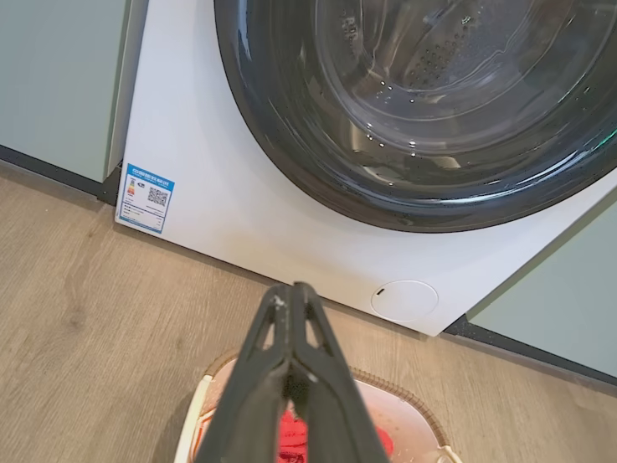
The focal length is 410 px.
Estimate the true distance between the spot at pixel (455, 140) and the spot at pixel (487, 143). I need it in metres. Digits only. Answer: 0.037
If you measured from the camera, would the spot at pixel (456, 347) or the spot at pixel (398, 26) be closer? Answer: spot at pixel (398, 26)
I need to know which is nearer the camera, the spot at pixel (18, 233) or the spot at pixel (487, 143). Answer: spot at pixel (487, 143)
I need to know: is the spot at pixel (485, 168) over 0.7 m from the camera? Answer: Nope.
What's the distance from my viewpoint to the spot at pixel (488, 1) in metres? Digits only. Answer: 0.428
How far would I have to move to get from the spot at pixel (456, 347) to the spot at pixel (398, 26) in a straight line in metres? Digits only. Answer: 0.639
